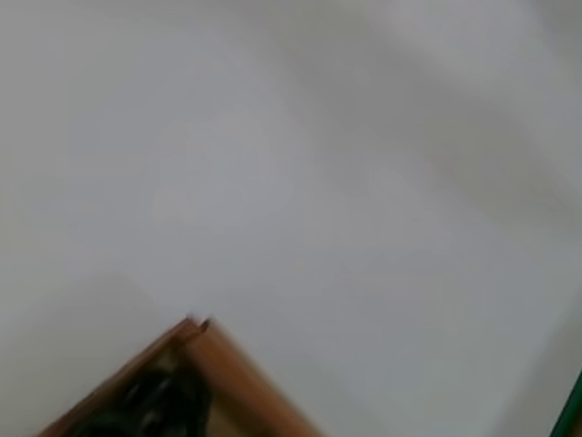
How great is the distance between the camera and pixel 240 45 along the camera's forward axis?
1.565ft

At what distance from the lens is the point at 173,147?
0.42 metres

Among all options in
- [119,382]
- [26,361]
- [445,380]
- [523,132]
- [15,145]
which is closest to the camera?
[119,382]

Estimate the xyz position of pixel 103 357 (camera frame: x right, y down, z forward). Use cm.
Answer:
(-9.4, 7.0, 35.6)

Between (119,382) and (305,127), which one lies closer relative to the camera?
(119,382)

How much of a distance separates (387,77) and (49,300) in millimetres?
291

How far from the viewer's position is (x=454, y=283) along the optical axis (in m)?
0.48

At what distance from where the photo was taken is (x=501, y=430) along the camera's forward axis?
456 millimetres

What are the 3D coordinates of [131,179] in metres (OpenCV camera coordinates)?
(-0.090, -0.022, 0.402)

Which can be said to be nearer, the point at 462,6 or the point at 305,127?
the point at 305,127

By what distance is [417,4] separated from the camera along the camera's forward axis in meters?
0.57

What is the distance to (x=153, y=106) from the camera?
42.8cm

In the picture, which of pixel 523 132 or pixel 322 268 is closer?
pixel 322 268

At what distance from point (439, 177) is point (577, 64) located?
205 mm

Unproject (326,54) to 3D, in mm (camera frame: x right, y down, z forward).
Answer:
(23, -111, 509)

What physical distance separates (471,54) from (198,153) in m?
0.26

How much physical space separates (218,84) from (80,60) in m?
0.09

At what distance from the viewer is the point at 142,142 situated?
416 mm

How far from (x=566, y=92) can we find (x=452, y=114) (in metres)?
0.13

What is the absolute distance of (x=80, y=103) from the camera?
40.6cm

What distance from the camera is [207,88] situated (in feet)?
1.48

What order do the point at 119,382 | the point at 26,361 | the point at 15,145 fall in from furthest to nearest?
the point at 15,145
the point at 26,361
the point at 119,382

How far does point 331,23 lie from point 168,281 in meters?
0.24
